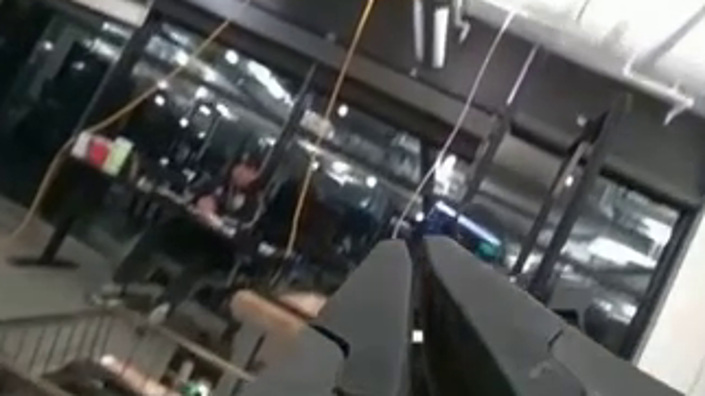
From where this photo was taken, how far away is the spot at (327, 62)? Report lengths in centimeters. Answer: 492.7 centimeters.
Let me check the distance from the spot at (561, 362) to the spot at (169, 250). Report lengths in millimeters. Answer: 4542 millimeters.
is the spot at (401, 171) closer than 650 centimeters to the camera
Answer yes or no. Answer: Yes.
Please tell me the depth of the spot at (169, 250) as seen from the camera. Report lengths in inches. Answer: 175.2 inches.
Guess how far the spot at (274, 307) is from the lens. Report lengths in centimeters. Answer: 209.1 centimeters.
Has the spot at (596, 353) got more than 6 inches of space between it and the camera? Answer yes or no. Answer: No.
